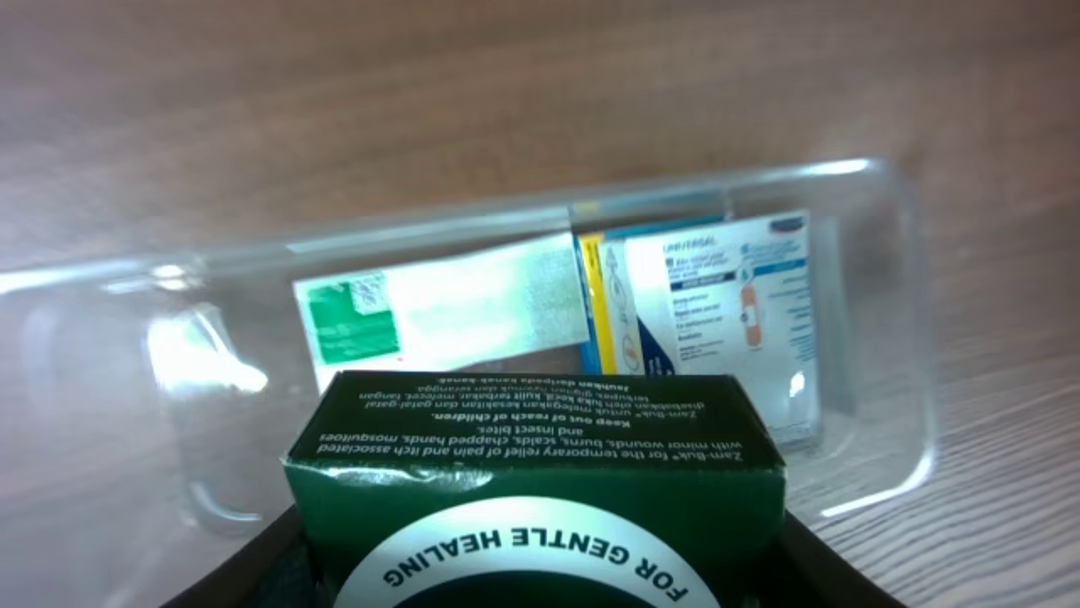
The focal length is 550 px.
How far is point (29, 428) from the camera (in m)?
0.233
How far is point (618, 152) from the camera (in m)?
0.285
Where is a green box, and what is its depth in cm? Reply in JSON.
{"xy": [523, 490], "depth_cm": 6.6}
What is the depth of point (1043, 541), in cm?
35.7
